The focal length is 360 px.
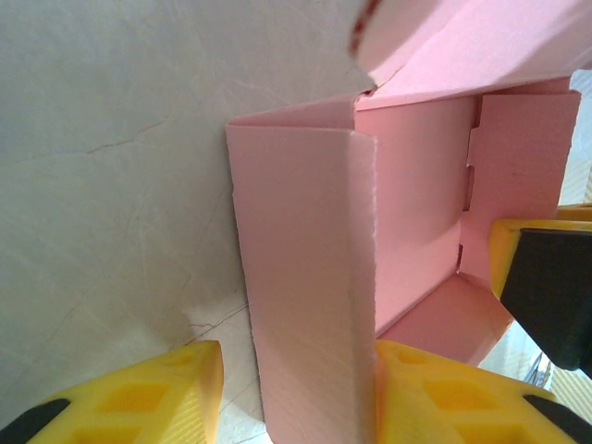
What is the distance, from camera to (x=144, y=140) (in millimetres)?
77

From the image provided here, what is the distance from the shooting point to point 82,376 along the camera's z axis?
0.077 metres

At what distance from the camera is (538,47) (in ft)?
0.349

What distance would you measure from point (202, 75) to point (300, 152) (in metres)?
0.034

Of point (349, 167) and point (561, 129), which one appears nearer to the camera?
point (349, 167)

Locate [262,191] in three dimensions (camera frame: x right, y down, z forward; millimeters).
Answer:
(-6, -7, 80)

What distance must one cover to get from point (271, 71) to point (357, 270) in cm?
5.9

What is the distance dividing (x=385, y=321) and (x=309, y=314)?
0.318ft

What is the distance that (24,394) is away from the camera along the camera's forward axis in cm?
7.0

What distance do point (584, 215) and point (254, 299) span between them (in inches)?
6.49

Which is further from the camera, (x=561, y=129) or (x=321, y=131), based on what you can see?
(x=561, y=129)

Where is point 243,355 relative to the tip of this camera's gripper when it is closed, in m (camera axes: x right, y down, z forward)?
(-0.015, 0.005, 0.016)

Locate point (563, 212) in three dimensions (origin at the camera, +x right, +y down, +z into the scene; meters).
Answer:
(0.132, -0.005, 0.174)

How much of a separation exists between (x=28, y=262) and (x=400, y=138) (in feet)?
0.400

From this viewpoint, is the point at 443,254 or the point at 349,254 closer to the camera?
the point at 349,254

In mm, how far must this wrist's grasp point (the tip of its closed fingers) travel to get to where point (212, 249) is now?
35

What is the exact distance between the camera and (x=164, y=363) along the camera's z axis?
77 mm

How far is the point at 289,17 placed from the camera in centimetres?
9.6

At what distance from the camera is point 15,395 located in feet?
0.228

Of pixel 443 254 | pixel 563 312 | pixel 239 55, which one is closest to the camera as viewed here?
pixel 239 55

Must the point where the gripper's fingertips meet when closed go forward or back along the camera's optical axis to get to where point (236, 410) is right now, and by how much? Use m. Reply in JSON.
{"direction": "forward", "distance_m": 0.019}

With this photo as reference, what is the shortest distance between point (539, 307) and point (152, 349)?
0.487ft

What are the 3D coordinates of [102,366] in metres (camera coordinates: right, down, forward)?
(-0.042, 0.032, 0.080)

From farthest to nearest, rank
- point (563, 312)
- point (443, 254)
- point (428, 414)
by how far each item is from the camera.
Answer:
point (443, 254) > point (563, 312) > point (428, 414)

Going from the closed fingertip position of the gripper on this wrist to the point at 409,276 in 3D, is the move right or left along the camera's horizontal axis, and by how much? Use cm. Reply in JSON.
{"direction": "right", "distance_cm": 5.5}

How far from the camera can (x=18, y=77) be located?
0.198ft

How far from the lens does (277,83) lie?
0.098 meters
